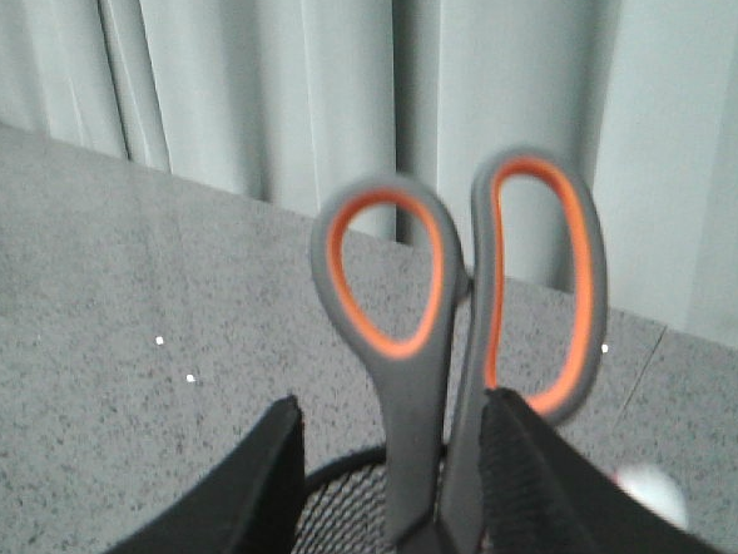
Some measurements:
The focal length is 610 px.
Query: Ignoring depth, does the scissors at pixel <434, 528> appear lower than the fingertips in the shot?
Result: yes
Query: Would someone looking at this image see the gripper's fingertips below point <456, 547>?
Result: no
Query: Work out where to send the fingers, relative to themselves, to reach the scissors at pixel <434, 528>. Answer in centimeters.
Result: 0.9 centimeters right, 4.4 centimeters down, 2.4 centimeters forward
